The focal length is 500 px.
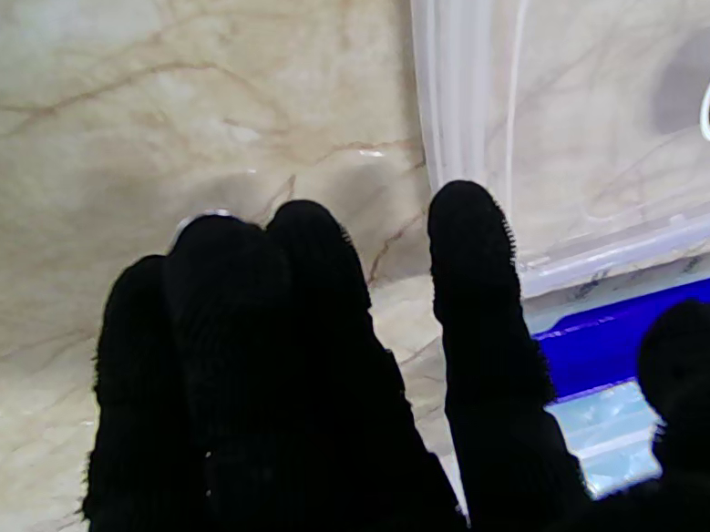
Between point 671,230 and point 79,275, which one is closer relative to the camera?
point 79,275

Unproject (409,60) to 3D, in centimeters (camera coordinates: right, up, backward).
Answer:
(1.4, 5.0, -12.1)

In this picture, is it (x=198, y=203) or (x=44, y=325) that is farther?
(x=44, y=325)

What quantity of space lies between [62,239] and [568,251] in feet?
0.563

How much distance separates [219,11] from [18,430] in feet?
0.606

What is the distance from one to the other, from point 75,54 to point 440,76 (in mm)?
82

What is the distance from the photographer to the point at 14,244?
139 millimetres

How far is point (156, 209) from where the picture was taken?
0.458 ft

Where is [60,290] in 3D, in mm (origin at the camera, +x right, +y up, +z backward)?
(-87, -7, -155)

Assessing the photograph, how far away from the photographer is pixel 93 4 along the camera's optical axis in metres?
0.100

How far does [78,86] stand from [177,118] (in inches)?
0.80

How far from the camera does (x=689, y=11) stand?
12.5cm

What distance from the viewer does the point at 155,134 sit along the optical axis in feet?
0.405

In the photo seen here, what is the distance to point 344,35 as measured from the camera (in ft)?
0.374

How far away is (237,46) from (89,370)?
13.3cm

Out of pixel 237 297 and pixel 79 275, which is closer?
pixel 237 297

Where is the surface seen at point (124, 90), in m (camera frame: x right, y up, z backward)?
(-0.051, 0.039, -0.114)

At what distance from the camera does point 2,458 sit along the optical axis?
21.7 cm

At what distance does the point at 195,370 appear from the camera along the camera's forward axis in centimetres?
7.6

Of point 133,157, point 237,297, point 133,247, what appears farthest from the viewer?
point 133,247

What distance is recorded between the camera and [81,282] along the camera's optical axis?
6.05 inches

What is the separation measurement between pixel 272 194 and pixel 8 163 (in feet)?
0.201

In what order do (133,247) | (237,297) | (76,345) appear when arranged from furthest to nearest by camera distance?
(76,345) → (133,247) → (237,297)
